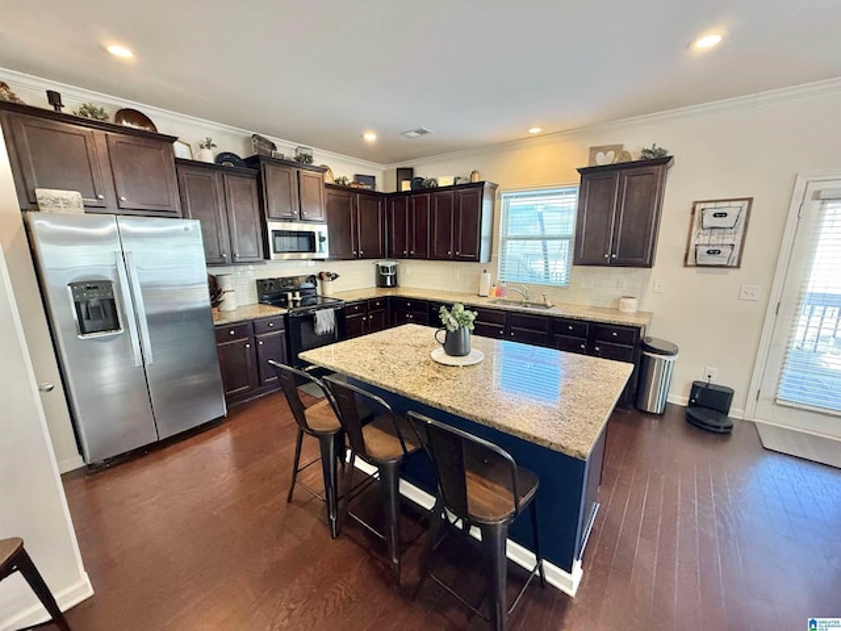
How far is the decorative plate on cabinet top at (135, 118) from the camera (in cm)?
286.1
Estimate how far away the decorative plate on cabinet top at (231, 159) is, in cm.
345.7
